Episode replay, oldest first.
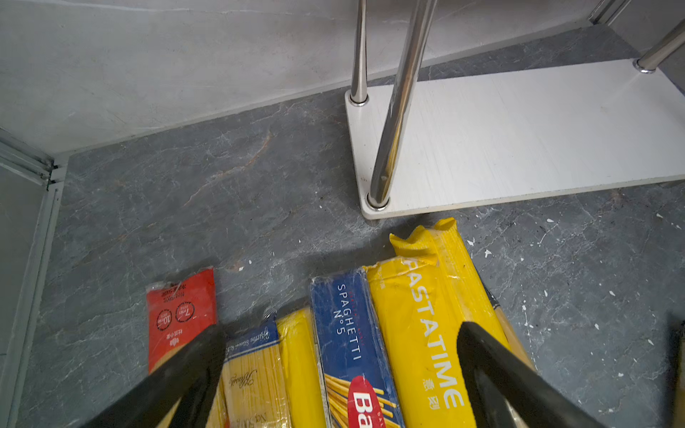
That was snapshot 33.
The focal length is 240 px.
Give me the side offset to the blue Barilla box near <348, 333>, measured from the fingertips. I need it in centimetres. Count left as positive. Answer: -0.8
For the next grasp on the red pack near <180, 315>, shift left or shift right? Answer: left
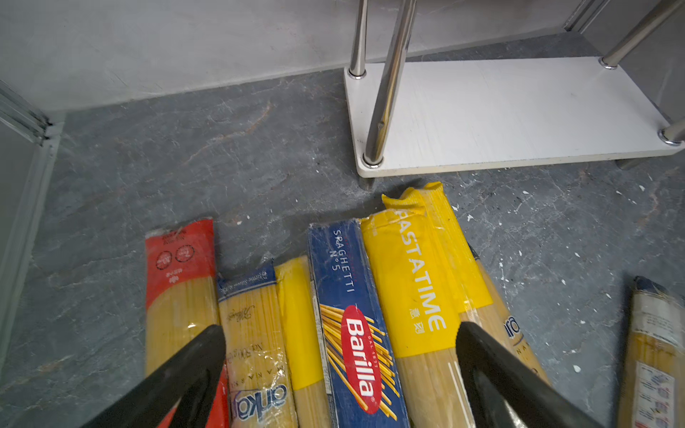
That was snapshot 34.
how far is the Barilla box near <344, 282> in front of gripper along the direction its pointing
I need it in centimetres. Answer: 13.3
